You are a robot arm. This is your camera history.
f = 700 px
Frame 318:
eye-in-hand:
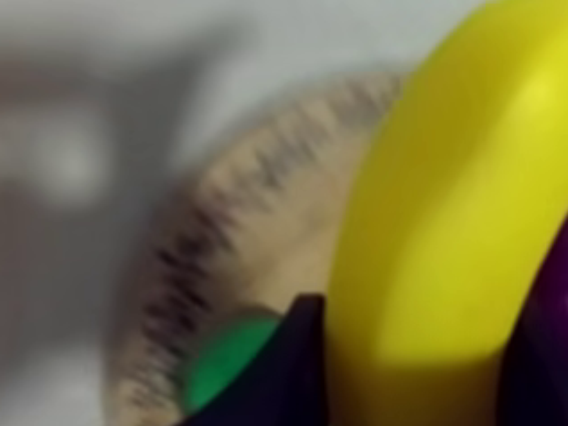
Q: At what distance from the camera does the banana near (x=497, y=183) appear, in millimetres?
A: 94 mm
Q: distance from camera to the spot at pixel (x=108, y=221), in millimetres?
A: 324 mm
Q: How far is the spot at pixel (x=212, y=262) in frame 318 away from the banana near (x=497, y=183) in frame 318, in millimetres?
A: 238 mm
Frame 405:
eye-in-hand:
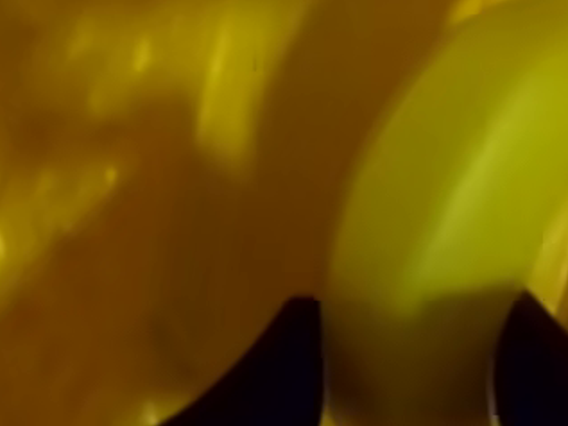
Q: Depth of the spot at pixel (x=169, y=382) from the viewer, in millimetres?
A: 169 mm
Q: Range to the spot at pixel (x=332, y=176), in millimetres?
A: 169 mm
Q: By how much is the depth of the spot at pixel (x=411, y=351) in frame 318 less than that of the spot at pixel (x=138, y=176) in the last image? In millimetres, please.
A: 56 mm
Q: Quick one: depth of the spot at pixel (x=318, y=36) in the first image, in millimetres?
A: 343 mm
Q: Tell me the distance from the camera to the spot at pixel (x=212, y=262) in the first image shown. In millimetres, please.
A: 322 mm
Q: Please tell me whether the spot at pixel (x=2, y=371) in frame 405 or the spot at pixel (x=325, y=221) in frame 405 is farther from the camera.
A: the spot at pixel (x=325, y=221) in frame 405
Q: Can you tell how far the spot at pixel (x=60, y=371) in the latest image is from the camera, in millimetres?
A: 152 mm
